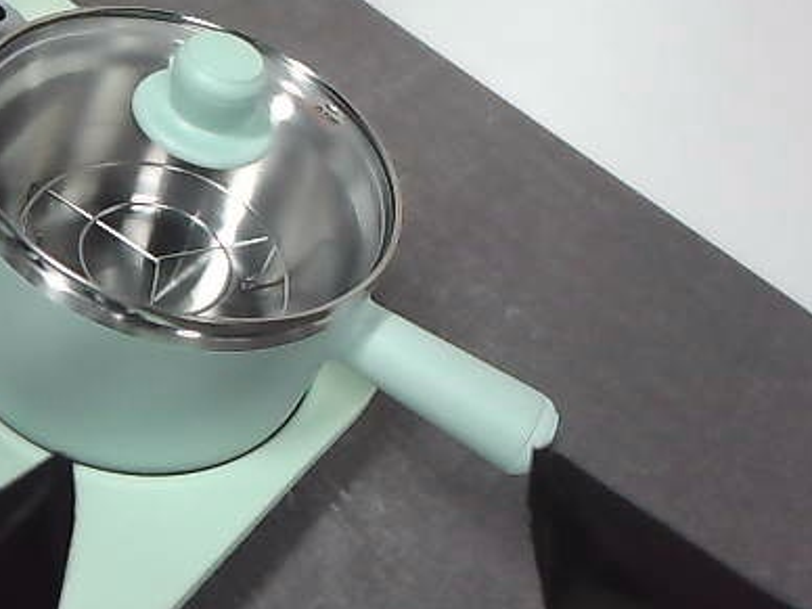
Am I to the right of the steel steaming rack at 164,250, meaning I should slide left? Yes or no?
Yes

distance from fingertips to the steamer at 99,373? No need to be exact.
0.18 meters

How far does the TCP still need to travel forward to reach the level of the steel steaming rack at 164,250? No need to be exact.
0.25 meters

